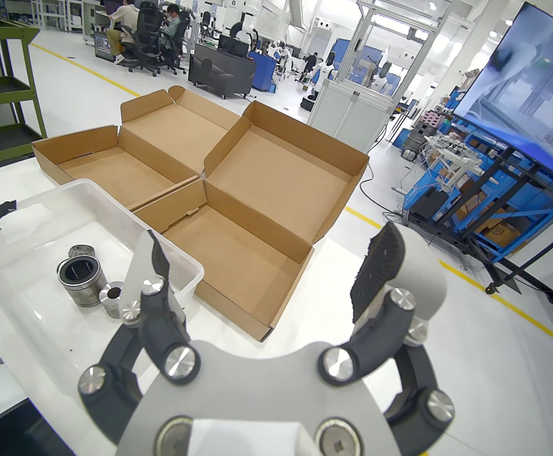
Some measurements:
- In terms of distance from the camera, does the spot at (125, 89) exceed the spot at (314, 303)? Answer yes or no.
- yes
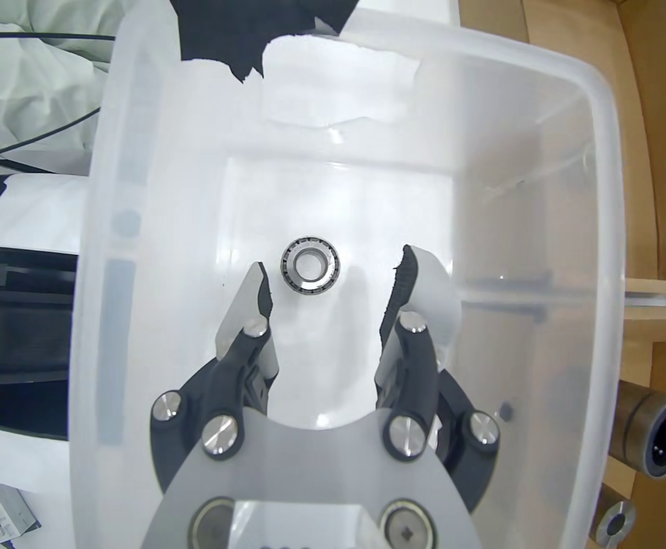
- In terms of distance from the camera, does the spot at (186, 237) exceed the spot at (124, 93)? Answer yes or no.
- yes
